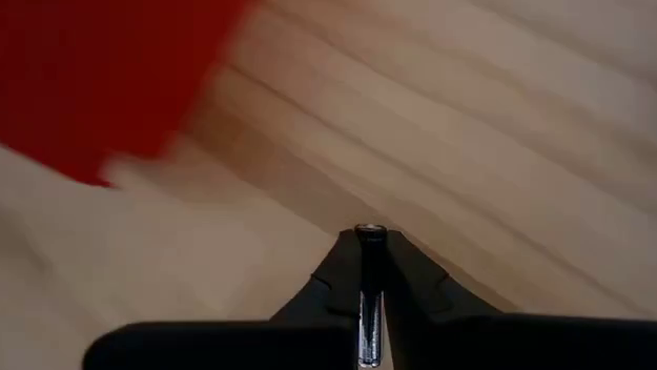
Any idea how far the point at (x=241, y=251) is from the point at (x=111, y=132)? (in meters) About 0.11 m.
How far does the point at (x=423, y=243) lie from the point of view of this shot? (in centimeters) About 16 cm.
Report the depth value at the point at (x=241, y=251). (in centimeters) About 18 cm.
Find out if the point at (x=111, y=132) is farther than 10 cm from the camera Yep.
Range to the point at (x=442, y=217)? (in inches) About 6 in.
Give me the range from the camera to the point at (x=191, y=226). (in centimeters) About 19 cm.
